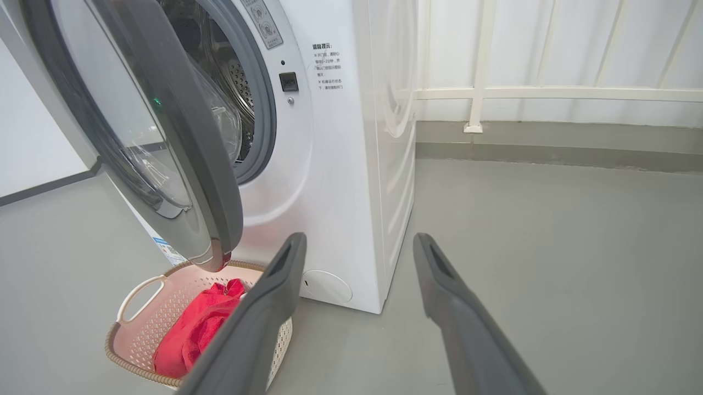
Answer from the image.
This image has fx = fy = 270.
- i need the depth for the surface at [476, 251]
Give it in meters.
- 0.622 meters
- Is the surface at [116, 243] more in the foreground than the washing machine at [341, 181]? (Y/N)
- N
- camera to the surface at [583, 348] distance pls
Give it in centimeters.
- 41.2 centimeters
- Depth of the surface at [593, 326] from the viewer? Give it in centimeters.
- 44.0 centimeters
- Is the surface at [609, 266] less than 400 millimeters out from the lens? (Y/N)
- N
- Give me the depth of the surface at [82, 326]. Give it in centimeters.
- 58.1 centimeters
